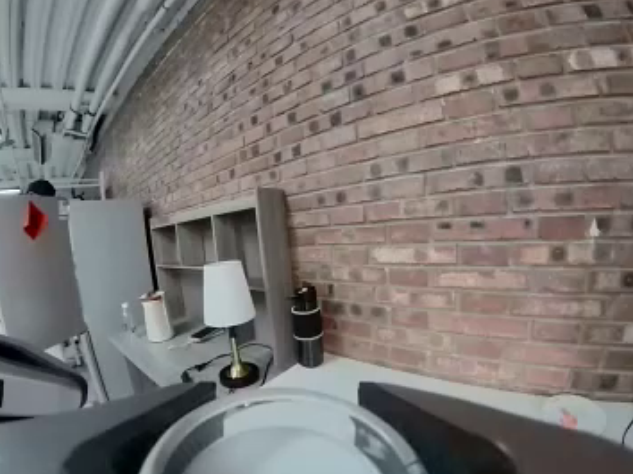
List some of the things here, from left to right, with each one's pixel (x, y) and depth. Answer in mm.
- table lamp with white shade: [227, 301]; 751 mm
- gray wooden cubby shelf: [251, 229]; 1069 mm
- black cap: [304, 297]; 803 mm
- black cylindrical bottle: [308, 328]; 801 mm

